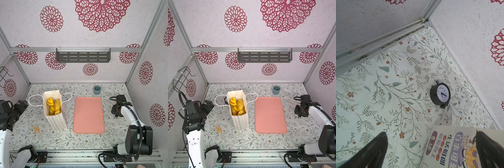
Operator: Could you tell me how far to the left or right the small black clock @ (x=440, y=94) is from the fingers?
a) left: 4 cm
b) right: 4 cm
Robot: b) right: 4 cm
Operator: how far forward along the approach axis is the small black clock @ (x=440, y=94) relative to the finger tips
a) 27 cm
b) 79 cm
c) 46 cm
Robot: a) 27 cm
